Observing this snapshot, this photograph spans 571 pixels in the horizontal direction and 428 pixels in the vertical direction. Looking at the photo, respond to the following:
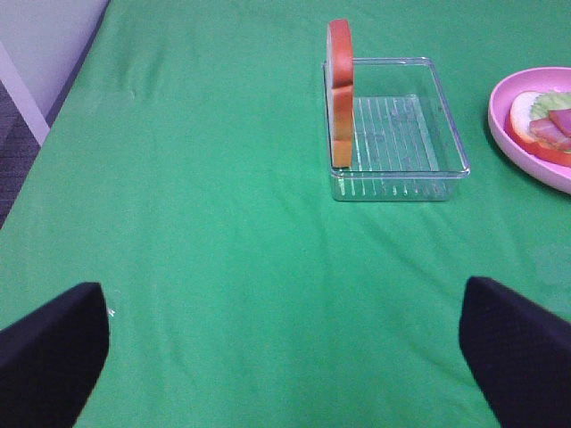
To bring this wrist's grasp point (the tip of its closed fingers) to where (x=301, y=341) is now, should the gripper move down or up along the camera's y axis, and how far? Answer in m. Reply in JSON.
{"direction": "down", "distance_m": 0.090}

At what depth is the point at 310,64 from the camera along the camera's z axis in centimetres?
61.9

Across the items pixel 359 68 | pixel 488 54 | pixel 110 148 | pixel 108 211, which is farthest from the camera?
pixel 488 54

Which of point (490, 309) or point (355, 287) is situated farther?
point (355, 287)

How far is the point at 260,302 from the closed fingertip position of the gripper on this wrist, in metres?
0.28

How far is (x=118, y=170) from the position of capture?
0.49 m

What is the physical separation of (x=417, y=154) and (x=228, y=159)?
0.22 meters

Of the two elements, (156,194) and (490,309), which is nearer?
(490,309)

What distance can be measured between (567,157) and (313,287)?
30.8cm

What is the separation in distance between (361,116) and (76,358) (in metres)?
0.49

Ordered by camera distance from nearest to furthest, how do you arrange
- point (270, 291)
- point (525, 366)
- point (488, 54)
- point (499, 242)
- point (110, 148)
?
point (525, 366) → point (270, 291) → point (499, 242) → point (110, 148) → point (488, 54)

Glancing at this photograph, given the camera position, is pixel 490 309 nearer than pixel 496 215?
Yes

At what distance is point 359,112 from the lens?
551 mm

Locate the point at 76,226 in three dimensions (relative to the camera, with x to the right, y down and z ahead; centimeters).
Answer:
(-20.7, 3.2, 44.2)

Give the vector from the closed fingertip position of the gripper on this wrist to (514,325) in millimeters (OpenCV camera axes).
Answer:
(50, -3, -24)

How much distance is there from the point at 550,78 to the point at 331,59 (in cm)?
31.9

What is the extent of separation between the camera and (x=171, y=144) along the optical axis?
0.52 m

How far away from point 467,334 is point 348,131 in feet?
1.12

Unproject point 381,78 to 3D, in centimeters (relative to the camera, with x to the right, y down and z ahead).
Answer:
(12.4, -14.7, 56.2)

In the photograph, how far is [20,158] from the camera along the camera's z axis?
141.5 cm

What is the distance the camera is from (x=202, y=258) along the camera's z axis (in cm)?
41.8

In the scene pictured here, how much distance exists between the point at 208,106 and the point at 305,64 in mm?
156

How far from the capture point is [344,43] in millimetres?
411

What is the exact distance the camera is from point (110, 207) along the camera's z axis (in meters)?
0.46

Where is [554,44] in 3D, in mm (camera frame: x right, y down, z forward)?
(393, -219, 646)

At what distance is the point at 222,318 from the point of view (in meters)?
0.38

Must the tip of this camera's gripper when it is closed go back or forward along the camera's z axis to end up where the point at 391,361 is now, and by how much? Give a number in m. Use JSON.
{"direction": "forward", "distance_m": 0.234}
